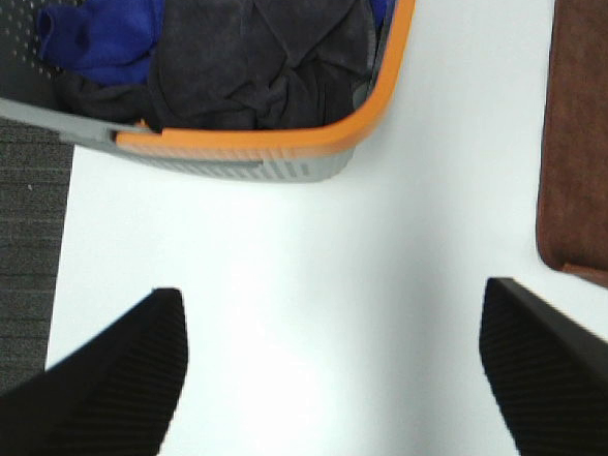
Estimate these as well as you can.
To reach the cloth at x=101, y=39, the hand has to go left.
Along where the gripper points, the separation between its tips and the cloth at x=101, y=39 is 12.5 in.
